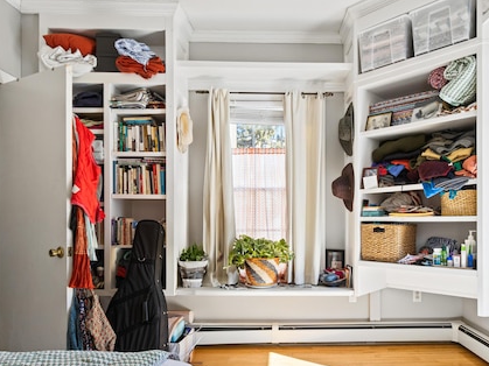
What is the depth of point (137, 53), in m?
2.895
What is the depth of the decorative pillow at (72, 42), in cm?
289.5
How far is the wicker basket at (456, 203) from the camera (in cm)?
254.5
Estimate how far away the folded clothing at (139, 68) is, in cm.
292.6
